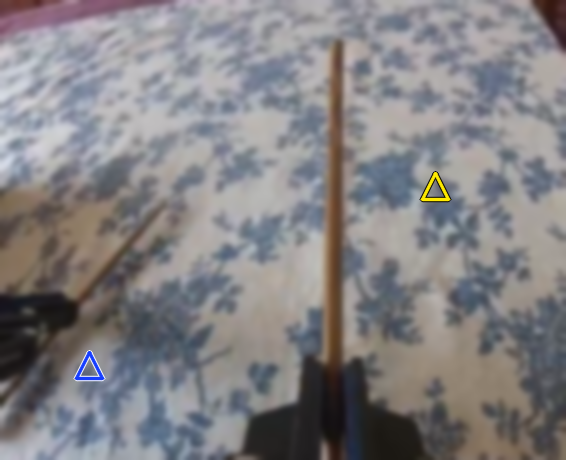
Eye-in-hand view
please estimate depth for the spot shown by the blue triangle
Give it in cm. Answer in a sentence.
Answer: The z-distance from the camera to the spot shown by the blue triangle is 27.4 cm.
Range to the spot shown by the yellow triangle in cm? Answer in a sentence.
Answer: From the lens, the spot shown by the yellow triangle is about 34.0 cm away.
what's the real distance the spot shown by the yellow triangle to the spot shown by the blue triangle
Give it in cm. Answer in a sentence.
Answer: The real-world distance between the spot shown by the yellow triangle and the spot shown by the blue triangle is approximately 26.0 cm.
